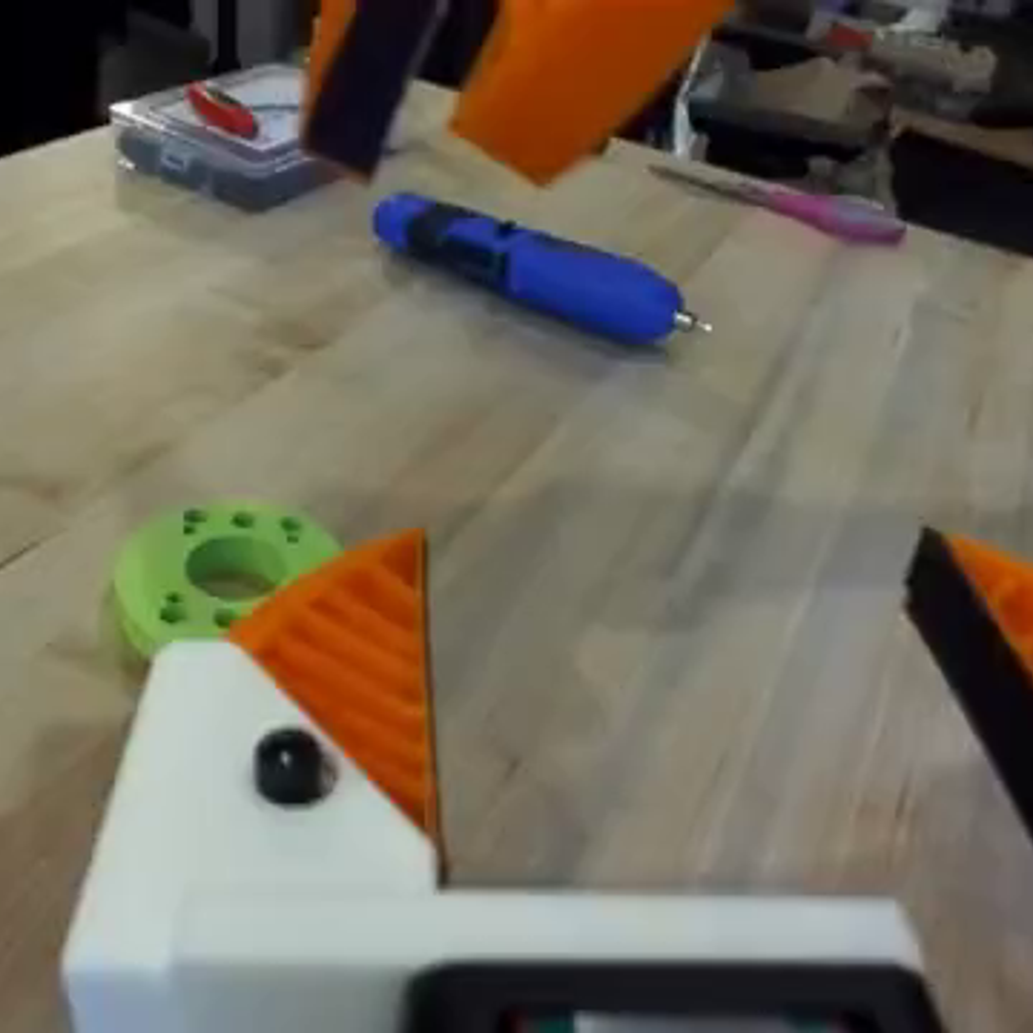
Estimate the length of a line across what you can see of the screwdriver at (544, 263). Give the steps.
Actual span ~ 4.3 cm
Edges: (530, 305), (553, 237)
Span in the image = sqrt((553 - 530)**2 + (305 - 237)**2) = 72 px
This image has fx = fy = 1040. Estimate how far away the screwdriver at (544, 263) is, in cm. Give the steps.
Depth = focal length * actual span / span in the image = 1040 * 4.3 / 72 = 62.1 cm
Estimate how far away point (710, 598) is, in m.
0.454
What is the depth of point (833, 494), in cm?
53.2
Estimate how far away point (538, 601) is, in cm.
43.7
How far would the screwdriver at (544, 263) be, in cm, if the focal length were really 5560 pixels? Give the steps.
Depth = focal length * actual span / span in the image = 5560 * 4.3 / 72 = 332.1 cm
